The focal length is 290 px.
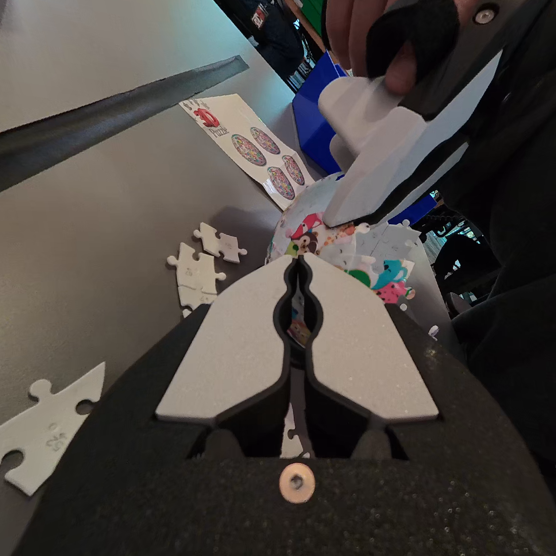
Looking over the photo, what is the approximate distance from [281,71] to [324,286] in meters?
2.322

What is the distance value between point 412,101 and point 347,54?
0.084 m

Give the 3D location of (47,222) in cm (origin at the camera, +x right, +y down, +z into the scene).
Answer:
(-10.6, -2.6, 14.8)

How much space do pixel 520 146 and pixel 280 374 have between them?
0.330 m

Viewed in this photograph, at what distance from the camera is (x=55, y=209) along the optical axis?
153 millimetres

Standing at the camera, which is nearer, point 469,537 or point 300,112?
point 469,537

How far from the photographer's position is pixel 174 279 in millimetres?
178

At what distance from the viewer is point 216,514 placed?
1.82 inches

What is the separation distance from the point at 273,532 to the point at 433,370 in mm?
49

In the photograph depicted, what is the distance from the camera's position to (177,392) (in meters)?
0.070

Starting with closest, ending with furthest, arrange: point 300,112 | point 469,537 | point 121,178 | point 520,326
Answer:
point 469,537 < point 121,178 < point 520,326 < point 300,112

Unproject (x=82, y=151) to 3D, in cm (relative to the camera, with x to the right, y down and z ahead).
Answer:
(-11.2, -7.4, 18.3)

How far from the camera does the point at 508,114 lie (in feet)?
0.474

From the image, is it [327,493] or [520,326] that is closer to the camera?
[327,493]

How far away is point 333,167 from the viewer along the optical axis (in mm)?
490

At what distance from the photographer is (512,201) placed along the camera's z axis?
0.277m

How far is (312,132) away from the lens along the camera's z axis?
0.449 metres
